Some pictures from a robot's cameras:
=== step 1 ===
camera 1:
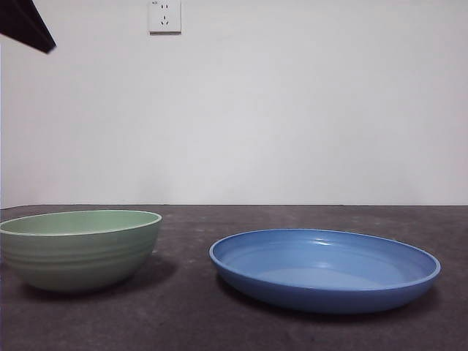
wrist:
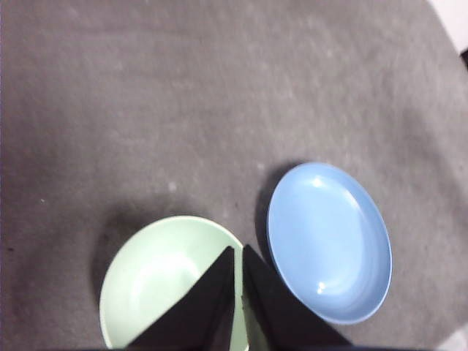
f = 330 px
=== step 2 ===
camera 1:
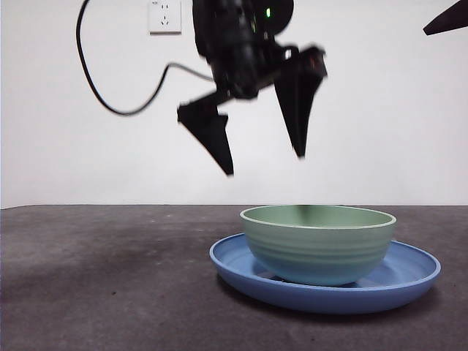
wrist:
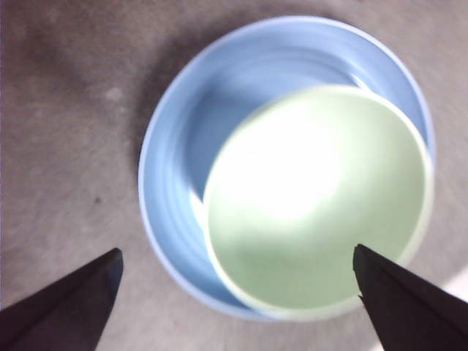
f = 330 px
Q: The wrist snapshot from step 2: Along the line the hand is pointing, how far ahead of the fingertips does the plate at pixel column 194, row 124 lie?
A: 9.8 centimeters
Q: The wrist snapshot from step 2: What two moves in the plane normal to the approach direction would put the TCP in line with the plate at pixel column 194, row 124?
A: 2.9 centimeters left and 2.9 centimeters up
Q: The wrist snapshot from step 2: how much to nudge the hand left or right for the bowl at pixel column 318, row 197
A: 5.5 centimeters right
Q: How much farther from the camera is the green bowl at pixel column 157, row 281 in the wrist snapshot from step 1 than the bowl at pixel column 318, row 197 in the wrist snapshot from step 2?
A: 8.6 centimeters
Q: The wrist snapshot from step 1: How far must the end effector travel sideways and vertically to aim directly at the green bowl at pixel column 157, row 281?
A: 8.0 centimeters left and 13.7 centimeters down
